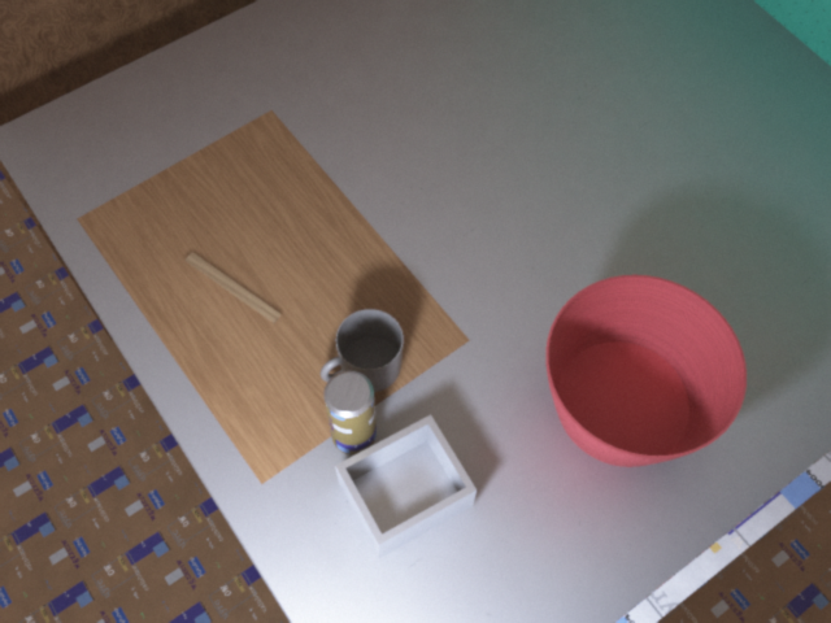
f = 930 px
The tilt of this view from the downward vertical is 27°.
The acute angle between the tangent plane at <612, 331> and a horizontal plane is 75°.
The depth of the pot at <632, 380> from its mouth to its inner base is 115 millimetres.
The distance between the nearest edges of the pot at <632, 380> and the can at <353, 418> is 189 millimetres.
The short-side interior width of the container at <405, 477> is 83 millimetres.
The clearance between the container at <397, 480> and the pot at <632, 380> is 123 millimetres.
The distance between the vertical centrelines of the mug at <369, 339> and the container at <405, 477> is 168 millimetres.
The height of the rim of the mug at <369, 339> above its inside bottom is 68 millimetres.
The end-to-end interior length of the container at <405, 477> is 104 millimetres.
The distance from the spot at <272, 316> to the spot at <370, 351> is 133 millimetres.
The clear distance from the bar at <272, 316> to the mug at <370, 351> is 95 millimetres.
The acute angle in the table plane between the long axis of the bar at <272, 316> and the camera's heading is 55°.
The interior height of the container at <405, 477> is 57 millimetres.
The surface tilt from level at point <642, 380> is 0°.
